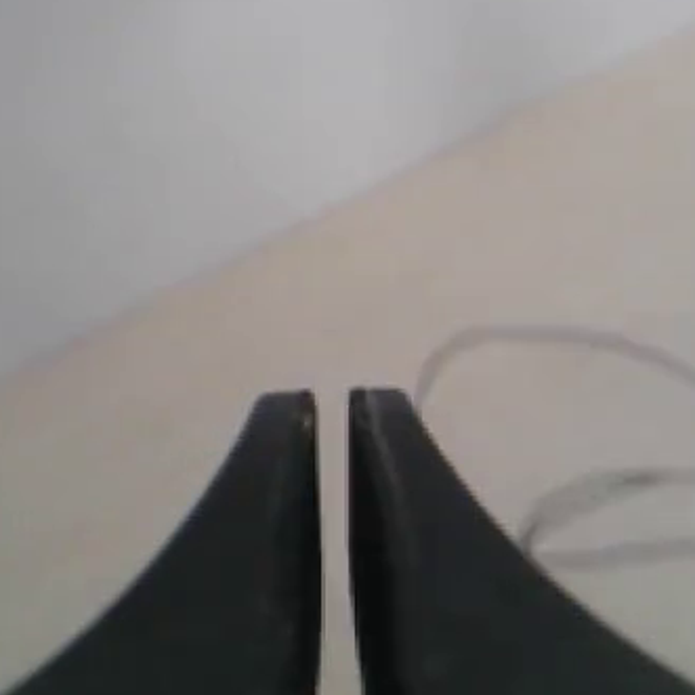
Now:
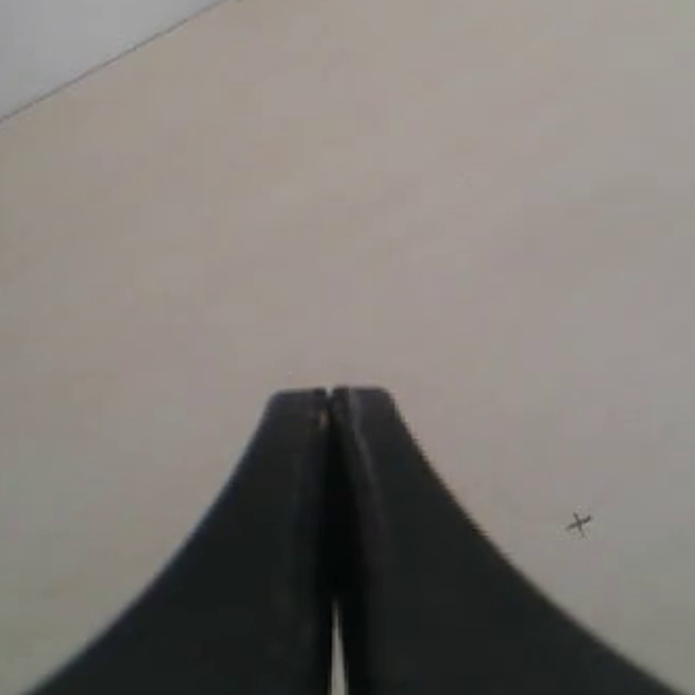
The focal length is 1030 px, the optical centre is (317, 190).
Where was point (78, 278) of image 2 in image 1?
[330, 347]
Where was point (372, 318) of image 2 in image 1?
[596, 405]
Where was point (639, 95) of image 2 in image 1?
out of view
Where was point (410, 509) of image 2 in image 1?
on the gripper
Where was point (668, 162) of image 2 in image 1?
out of view
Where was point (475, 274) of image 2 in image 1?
out of view
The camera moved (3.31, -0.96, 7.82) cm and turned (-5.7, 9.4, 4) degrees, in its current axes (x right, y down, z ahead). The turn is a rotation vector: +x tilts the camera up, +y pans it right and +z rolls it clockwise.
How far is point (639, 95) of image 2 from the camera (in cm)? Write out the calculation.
Match in image 1: out of view, so can't triangulate
Depth by eye: about 53.5 cm
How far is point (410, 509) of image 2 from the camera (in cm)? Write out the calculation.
Match in image 1: it moves with the camera, so can't triangulate
Depth by eye: about 8.8 cm
